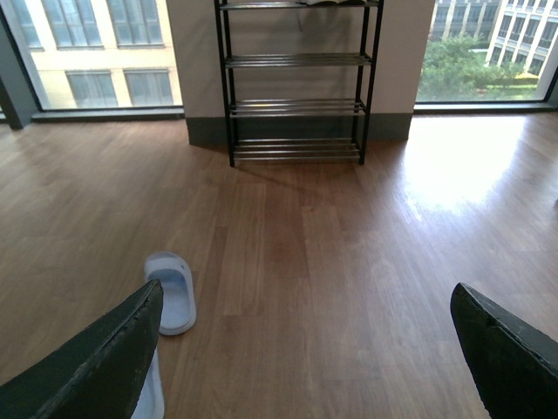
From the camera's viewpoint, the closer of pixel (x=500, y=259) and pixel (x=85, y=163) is pixel (x=500, y=259).
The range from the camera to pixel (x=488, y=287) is 774 mm.
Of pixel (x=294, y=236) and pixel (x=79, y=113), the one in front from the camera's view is pixel (x=294, y=236).
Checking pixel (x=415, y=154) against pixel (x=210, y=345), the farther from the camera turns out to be pixel (x=415, y=154).
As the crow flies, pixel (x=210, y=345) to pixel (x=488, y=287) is 618 mm.
